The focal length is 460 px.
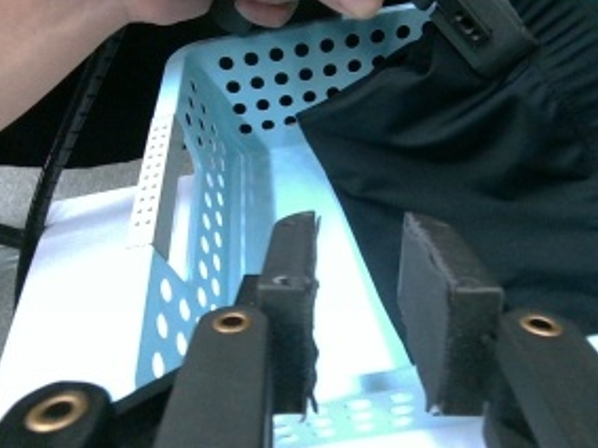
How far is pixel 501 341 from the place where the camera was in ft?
0.221

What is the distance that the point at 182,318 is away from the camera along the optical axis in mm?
182

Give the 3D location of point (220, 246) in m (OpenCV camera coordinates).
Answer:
(-0.041, 0.012, 0.247)

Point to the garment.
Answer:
(525, 184)

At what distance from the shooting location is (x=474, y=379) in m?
0.076

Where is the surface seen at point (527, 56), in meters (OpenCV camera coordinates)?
(0.093, -0.068, 0.182)

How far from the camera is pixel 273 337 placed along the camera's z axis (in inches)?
2.88

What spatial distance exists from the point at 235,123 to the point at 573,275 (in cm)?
20.8

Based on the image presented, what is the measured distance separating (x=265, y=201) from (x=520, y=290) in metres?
0.154

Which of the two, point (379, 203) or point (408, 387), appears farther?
point (379, 203)

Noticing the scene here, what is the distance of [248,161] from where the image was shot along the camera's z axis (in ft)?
1.016

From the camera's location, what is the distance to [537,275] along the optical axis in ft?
0.651

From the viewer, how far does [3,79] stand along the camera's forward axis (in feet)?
0.723

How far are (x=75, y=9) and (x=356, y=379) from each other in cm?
20.3

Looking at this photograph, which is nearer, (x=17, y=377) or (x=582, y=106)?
(x=582, y=106)

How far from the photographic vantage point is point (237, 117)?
293mm

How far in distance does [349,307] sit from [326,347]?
0.077ft

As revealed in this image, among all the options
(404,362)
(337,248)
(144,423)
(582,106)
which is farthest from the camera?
(337,248)
